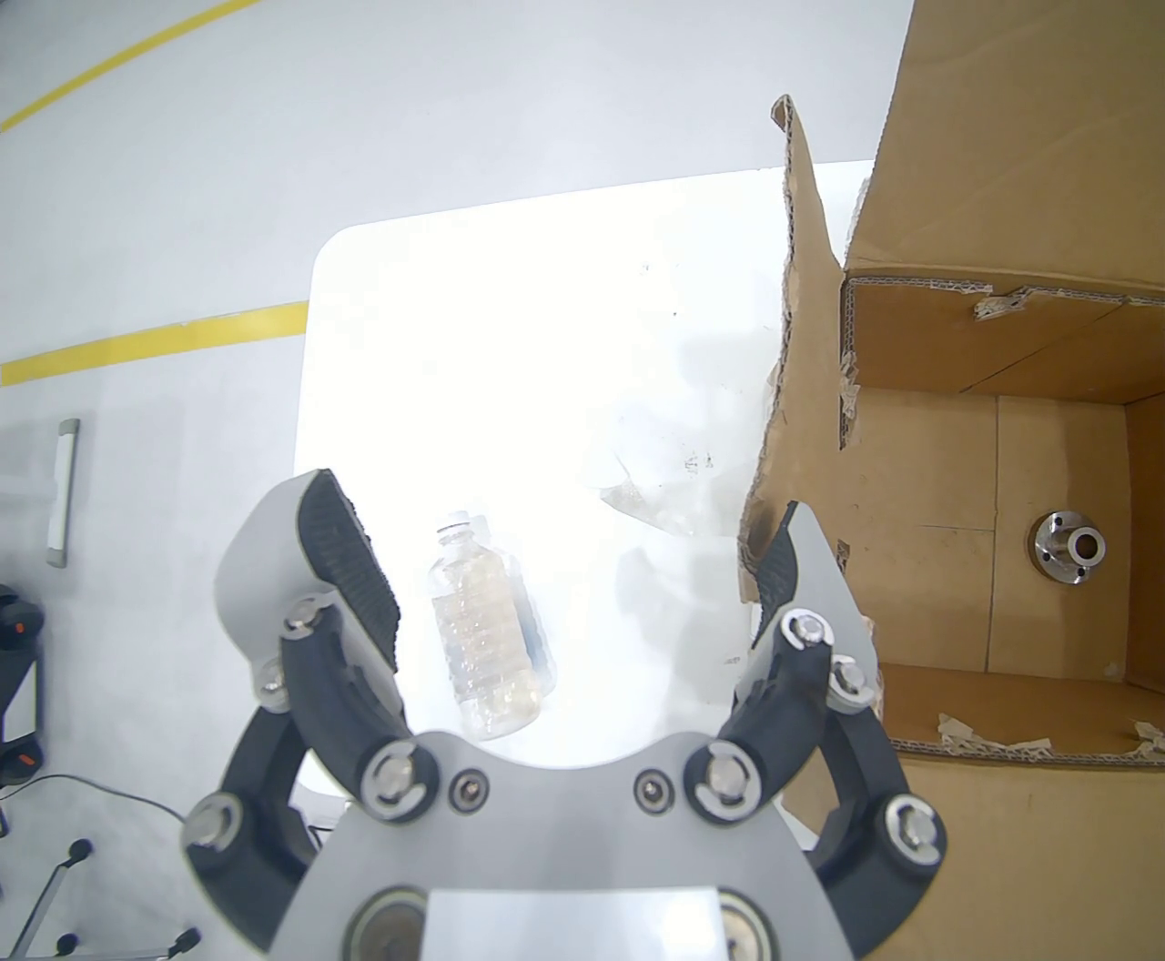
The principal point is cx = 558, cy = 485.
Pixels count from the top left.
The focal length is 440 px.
Query: xyz of the bottle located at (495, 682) relative to the camera, in millimetres, axes x right, y down, z forward.
Result: (-59, 161, 350)
